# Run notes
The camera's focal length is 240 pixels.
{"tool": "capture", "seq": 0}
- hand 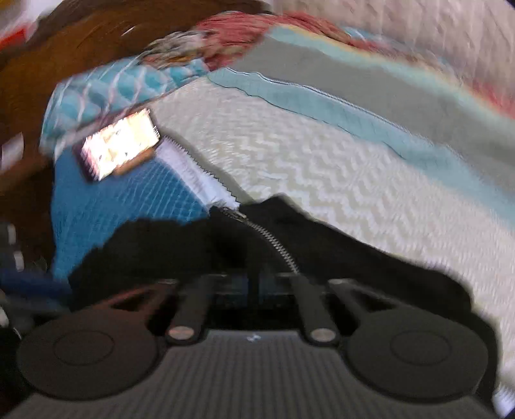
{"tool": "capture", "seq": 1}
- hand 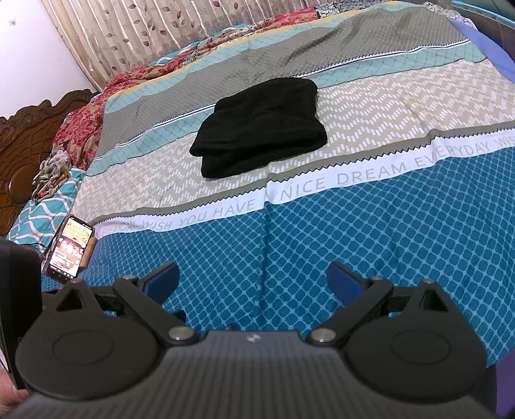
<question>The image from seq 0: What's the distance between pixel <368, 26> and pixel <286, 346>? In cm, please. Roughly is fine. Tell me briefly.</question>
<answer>About 129 centimeters apart.</answer>
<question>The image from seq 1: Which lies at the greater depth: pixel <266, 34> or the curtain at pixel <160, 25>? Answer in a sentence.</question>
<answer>It would be the curtain at pixel <160, 25>.</answer>
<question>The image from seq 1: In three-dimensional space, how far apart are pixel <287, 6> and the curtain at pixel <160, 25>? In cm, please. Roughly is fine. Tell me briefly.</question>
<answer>approx 68 centimeters</answer>
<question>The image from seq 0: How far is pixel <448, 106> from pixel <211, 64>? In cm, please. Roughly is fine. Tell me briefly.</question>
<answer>Around 75 centimeters, point to point.</answer>
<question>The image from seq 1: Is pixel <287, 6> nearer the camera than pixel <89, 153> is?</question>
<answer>No</answer>
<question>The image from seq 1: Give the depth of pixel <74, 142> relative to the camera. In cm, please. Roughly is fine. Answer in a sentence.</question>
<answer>The depth is 68 centimeters.</answer>
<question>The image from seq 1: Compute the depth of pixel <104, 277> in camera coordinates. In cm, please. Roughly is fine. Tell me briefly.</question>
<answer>30 centimeters, roughly.</answer>
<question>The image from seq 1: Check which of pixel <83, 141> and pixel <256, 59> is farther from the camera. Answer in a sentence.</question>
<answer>Pixel <83, 141> is the more distant one.</answer>
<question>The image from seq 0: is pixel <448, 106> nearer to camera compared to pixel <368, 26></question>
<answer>Yes</answer>
